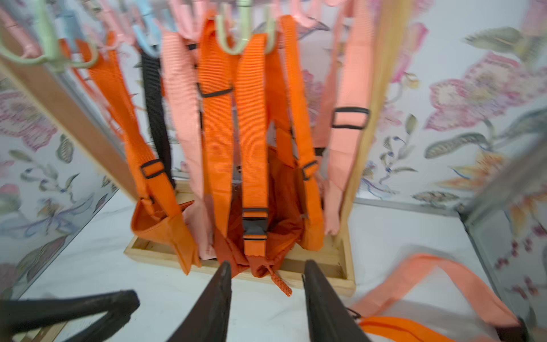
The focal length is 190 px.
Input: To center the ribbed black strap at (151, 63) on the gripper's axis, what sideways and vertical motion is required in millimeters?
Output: I'd say 156 millimeters left and 86 millimeters up.
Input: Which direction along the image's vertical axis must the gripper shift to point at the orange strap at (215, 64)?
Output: In the picture, up.
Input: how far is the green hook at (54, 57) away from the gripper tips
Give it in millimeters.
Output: I'd put it at 312 millimeters.
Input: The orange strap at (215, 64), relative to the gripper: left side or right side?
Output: Left for the orange strap at (215, 64).
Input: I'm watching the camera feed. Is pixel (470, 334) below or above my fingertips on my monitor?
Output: Pixel (470, 334) appears below the fingertips in the image.
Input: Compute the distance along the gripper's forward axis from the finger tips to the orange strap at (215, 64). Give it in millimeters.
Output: 177 millimeters or so.
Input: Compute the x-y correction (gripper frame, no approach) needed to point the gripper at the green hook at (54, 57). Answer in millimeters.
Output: It's 241 millimeters left and 92 millimeters up in the gripper's frame.
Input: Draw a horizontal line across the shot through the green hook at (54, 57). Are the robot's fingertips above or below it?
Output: In the shot, the robot's fingertips are below the green hook at (54, 57).
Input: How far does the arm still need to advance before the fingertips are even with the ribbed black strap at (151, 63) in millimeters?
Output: I'd say 217 millimeters.
